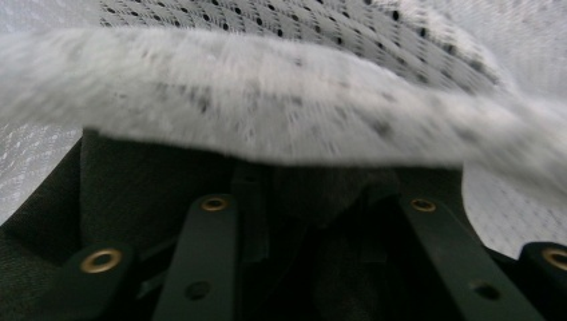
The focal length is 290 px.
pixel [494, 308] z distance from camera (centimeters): 4
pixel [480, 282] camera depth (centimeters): 5
